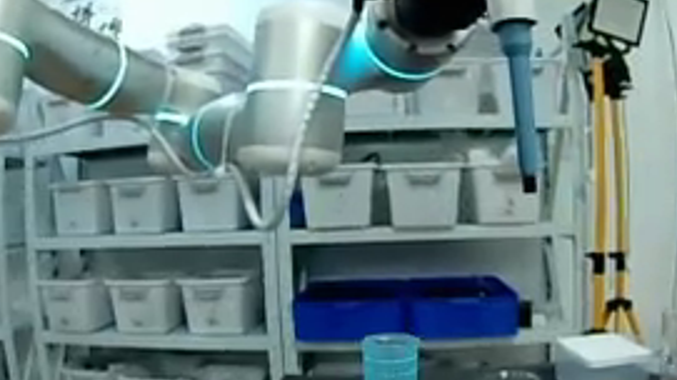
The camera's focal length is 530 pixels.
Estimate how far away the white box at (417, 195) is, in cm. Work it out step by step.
Real size ≈ 24.4 cm
Edge pixels: (390, 195), (458, 195)
Apparent size = 458 - 390 = 68 px
Depth = focal length × real size / apparent size = 530 × 24.4 / 68 = 190.2 cm
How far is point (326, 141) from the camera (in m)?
0.50
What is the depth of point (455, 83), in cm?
197.5
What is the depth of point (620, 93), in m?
2.01
